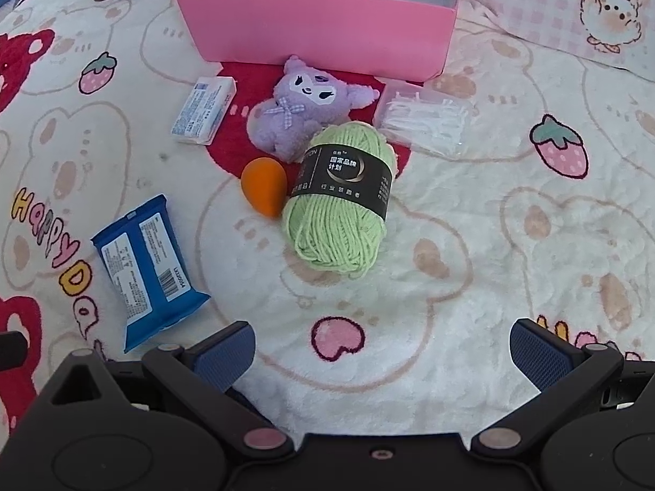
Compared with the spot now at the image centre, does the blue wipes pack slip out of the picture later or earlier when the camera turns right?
earlier

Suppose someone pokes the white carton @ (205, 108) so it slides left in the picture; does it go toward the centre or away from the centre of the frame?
away from the centre

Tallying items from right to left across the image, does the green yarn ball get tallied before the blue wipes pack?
yes

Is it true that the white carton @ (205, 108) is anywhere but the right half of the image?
yes

